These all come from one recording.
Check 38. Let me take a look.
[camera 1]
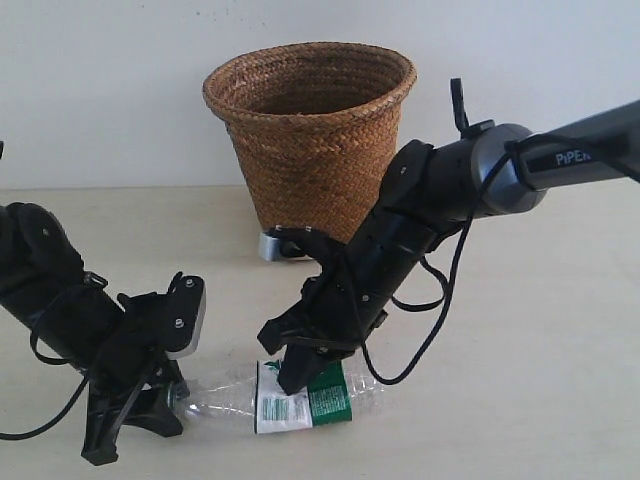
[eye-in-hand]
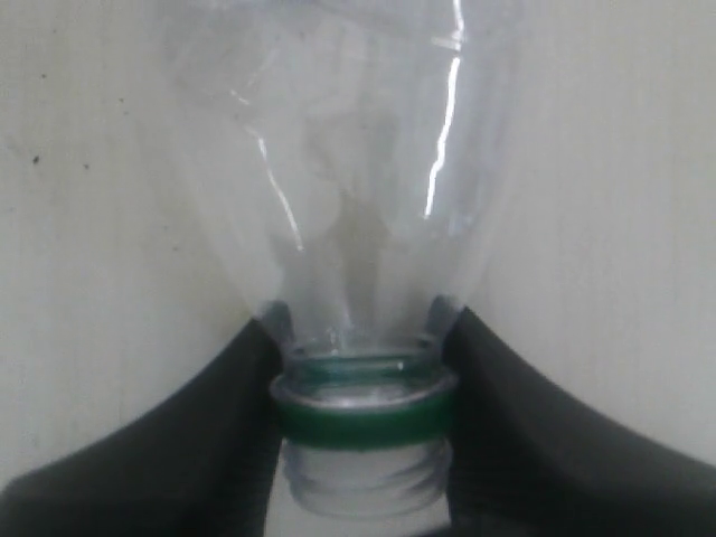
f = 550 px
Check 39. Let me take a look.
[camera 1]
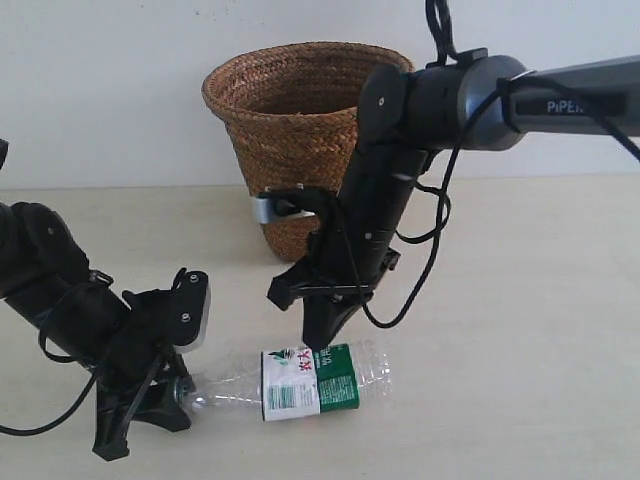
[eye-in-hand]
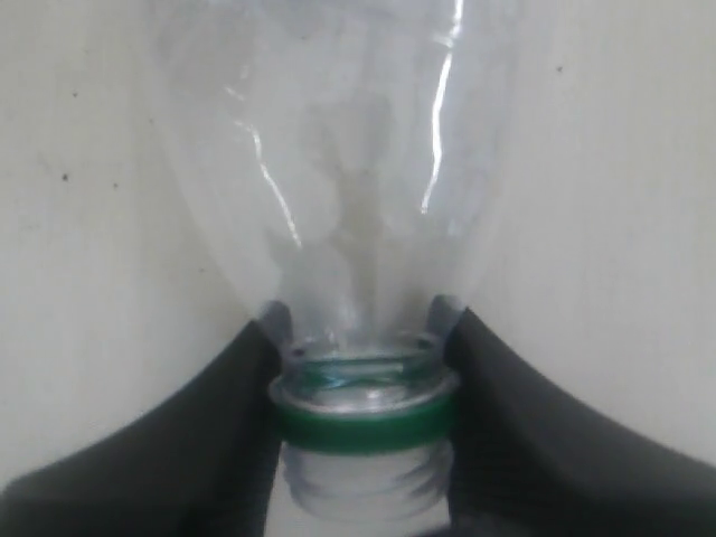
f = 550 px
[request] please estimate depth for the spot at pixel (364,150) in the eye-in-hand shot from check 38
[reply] Roughly 134 millimeters.
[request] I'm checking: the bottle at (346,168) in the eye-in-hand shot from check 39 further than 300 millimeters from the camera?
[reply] No.
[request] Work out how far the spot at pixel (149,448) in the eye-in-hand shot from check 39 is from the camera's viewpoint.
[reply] Estimated at 72 millimeters.
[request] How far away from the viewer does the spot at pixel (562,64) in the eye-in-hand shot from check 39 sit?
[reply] About 132 millimeters from the camera.
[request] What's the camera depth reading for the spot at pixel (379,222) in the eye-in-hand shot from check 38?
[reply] About 135 millimeters from the camera.
